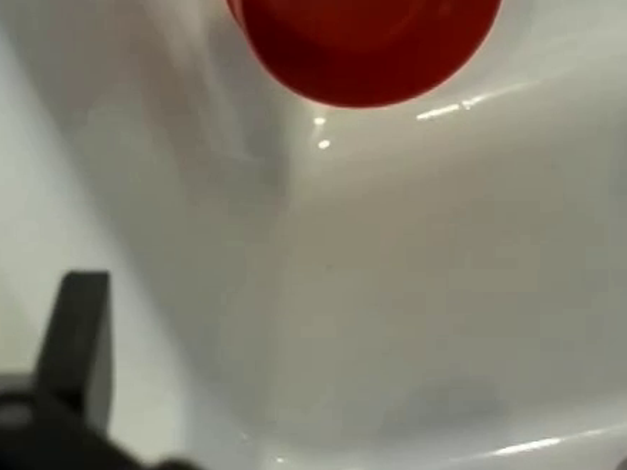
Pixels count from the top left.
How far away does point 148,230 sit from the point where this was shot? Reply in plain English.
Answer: Roughly 45.7 centimetres.
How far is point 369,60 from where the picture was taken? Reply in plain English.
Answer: Approximately 52.0 centimetres.
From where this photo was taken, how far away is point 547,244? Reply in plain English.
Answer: Looks like 50.7 centimetres.
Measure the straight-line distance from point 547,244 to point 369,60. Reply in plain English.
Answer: Roughly 12.3 centimetres.
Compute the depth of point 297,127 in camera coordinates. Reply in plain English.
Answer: It's 57.2 centimetres away.
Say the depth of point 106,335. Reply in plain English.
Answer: Close to 14.2 centimetres.
